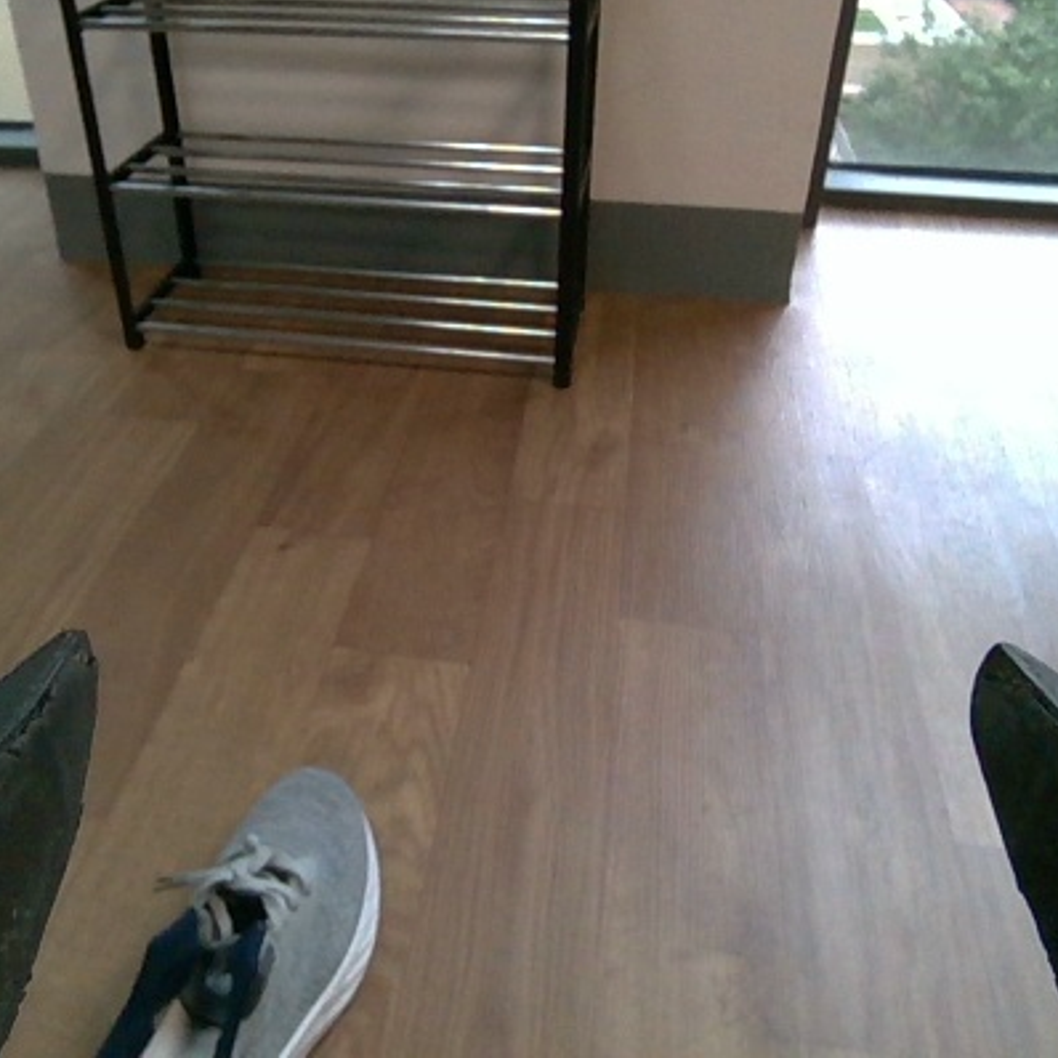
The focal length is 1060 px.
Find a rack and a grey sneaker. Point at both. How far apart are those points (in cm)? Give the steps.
Rack: pixel (216, 301), depth ~ 134.6 cm
Grey sneaker: pixel (251, 976), depth ~ 56.7 cm
Offset across the image ~ 49.8 cm
Depth offset = 134.6 - 56.7 = 77.9 cm
Distance = sqrt(offset across the image**2 + depth offset**2) = sqrt(49.8**2 + 77.9**2) = 92.5 cm
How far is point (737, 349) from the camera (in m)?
1.270
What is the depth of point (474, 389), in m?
1.176
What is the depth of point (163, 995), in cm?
56.0
